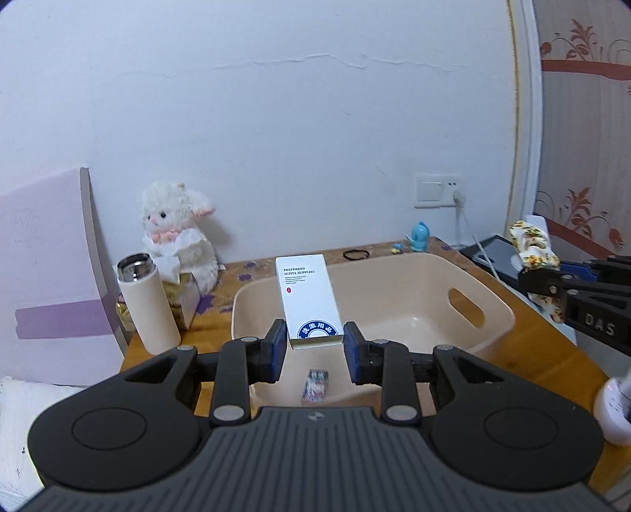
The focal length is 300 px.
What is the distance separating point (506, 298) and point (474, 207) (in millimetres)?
389

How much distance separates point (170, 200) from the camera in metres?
0.497

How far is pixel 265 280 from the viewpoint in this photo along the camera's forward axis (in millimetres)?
370

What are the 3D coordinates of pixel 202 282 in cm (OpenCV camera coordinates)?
(-22.3, 5.3, 54.2)

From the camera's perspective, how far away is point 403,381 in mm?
75

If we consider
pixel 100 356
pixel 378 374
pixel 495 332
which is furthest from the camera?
pixel 100 356

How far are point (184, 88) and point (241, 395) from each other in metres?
0.627

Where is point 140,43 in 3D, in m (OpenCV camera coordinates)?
(-0.374, -0.452, 0.416)

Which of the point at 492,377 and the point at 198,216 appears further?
the point at 198,216

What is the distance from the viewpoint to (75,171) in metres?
0.458

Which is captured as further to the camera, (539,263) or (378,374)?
(539,263)

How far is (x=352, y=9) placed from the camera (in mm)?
489

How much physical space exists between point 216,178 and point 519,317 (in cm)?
67.3

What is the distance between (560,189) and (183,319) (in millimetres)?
1046

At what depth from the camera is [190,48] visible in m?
0.457

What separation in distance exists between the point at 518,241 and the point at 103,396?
0.244 meters

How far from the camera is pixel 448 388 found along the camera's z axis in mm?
71

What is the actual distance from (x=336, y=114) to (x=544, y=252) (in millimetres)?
545

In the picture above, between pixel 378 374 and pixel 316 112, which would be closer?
pixel 378 374

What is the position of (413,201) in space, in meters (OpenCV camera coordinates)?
(0.254, -0.142, 0.734)

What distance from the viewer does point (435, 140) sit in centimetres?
67.4

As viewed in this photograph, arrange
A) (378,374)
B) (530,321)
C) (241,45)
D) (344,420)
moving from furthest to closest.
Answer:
(241,45) → (530,321) → (378,374) → (344,420)

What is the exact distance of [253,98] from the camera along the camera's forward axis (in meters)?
0.541
